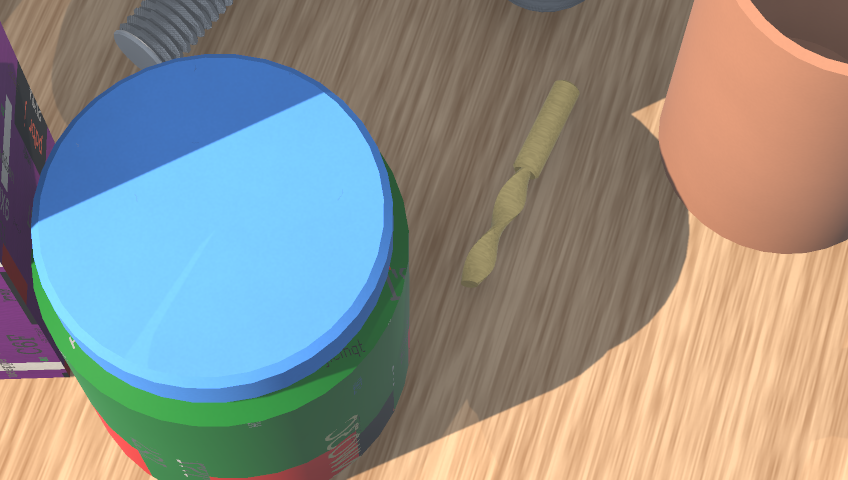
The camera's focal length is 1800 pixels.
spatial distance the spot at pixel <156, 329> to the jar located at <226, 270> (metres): 0.020
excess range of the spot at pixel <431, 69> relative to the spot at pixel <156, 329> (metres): 0.137
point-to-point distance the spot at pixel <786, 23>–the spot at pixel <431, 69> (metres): 0.104
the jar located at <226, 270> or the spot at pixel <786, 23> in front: jar located at <226, 270>
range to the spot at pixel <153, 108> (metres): 0.414
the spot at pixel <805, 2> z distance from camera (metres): 0.511
